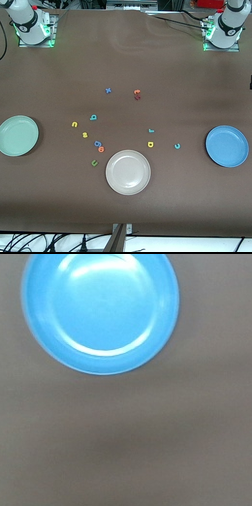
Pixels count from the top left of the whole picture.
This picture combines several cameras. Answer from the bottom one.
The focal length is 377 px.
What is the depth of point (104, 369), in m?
0.511
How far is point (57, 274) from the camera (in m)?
0.483
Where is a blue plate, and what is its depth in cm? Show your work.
Pixel: (101, 297)
Opposite edges: (21, 296), (178, 296)
Size in pixels = 178 - 21 = 157 px
True size ≈ 19.9 cm
Distance from the camera = focal length × true size / size in pixels = 377 × 19.9 / 157 = 47.8 cm
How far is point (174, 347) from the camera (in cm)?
52.7
